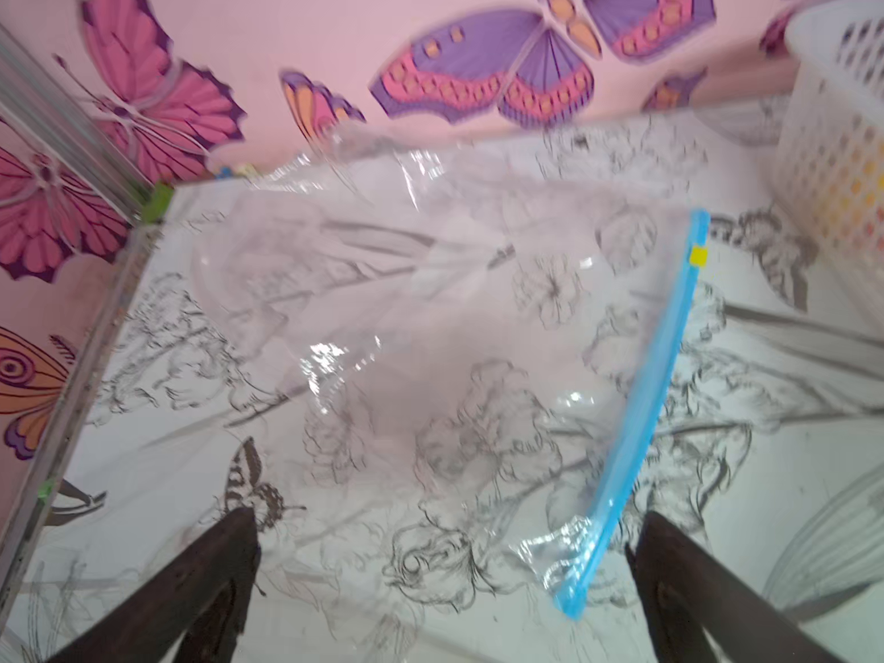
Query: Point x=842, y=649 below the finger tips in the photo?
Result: yes
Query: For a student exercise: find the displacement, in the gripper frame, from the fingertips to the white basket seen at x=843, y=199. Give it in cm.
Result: 24.3cm right; 4.1cm up; 17.6cm forward
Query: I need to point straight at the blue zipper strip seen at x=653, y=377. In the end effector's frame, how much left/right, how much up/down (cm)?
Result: 13.3cm right; 5.7cm down
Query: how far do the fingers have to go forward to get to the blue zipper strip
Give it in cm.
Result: 14.1cm
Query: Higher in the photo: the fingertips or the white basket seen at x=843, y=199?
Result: the white basket seen at x=843, y=199
